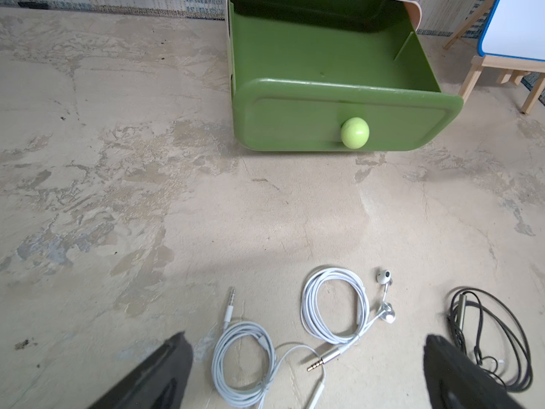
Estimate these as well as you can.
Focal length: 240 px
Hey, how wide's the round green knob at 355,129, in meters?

0.023 m

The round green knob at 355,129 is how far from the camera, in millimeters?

196 mm

